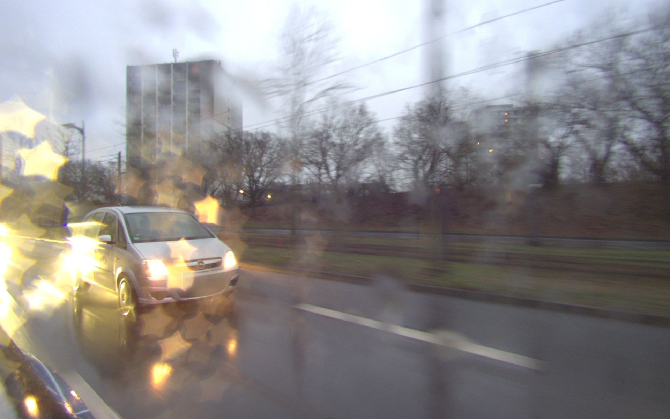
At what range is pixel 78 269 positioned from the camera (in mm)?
6476

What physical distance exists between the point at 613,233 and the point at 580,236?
2.10 metres

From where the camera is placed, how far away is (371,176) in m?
36.4

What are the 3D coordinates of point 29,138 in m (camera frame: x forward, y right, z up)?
(28.43, -24.52, 5.57)

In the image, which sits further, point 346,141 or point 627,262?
point 346,141

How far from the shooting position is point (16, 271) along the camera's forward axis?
932 centimetres

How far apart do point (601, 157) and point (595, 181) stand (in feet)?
6.05

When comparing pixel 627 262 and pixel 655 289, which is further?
pixel 627 262

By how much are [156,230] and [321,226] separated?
27798 mm

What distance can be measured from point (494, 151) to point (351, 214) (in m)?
14.6

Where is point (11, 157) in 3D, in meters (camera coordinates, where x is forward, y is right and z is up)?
(28.59, -26.15, 4.04)

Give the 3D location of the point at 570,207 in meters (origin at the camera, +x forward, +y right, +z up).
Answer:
(25.90, 17.87, 0.06)

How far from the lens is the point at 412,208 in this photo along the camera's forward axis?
3305cm

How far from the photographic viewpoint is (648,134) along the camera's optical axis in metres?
27.9

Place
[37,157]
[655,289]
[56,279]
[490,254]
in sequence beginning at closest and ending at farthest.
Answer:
[655,289]
[56,279]
[490,254]
[37,157]

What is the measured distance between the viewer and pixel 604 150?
26840 mm

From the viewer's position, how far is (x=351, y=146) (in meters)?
34.2

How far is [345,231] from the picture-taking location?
3022cm

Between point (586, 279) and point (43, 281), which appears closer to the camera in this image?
point (586, 279)

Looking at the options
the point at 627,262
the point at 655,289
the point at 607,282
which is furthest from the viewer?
the point at 627,262

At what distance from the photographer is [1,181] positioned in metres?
31.1

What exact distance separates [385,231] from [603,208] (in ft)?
49.9

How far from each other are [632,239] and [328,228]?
22.4 meters
